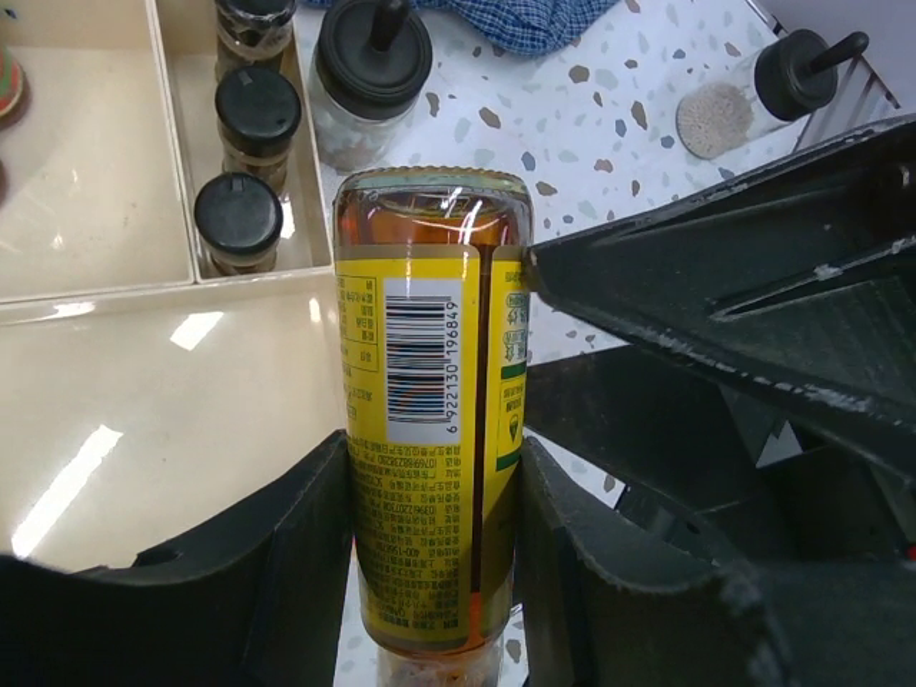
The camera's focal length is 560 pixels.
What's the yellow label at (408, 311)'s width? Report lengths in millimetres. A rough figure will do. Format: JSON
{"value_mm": 27}
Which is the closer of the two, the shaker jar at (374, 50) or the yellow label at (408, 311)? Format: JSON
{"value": "yellow label"}
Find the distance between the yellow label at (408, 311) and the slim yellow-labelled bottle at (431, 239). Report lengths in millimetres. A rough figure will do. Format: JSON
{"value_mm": 14}
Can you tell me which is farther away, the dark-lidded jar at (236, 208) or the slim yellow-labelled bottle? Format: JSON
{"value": "dark-lidded jar"}
